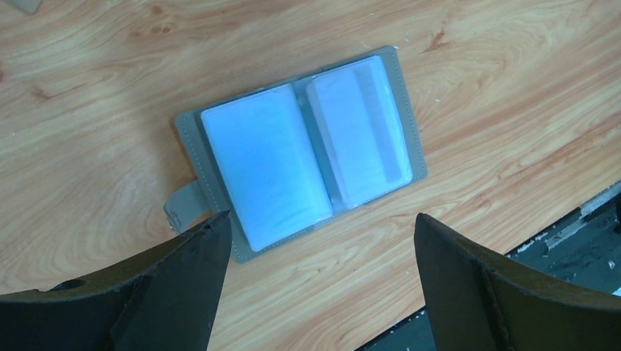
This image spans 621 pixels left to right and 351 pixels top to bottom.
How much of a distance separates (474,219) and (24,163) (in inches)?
12.61

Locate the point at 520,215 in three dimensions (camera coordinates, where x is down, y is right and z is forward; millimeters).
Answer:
(37, 196, 314)

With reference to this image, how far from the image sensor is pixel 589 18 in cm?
30.5

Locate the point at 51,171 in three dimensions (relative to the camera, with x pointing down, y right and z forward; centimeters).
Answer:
(-0.2, -14.6, 20.1)

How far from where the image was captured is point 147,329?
7.9cm

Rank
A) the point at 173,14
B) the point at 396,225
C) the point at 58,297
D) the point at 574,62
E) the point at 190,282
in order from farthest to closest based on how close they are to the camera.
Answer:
the point at 574,62
the point at 396,225
the point at 173,14
the point at 190,282
the point at 58,297

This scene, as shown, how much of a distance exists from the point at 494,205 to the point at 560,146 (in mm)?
91

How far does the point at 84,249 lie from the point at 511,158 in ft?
1.086

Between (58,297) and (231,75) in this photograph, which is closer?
(58,297)

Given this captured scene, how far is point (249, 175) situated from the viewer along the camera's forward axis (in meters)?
0.218

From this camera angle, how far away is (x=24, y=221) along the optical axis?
200 millimetres

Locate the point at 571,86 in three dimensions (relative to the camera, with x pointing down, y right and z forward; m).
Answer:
(-0.083, 0.242, 0.311)

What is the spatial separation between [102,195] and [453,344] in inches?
7.96

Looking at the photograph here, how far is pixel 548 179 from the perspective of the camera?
31.8 centimetres

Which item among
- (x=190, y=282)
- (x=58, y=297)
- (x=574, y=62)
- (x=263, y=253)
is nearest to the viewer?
(x=58, y=297)

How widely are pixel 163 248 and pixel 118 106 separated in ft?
0.458

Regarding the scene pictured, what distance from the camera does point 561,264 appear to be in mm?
337

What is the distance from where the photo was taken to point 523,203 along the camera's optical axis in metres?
0.313

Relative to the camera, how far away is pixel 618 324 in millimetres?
44

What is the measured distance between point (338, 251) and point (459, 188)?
0.117m

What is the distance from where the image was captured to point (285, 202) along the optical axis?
230 millimetres

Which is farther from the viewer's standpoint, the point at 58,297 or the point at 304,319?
the point at 304,319

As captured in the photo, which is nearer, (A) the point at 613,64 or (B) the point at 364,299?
(B) the point at 364,299
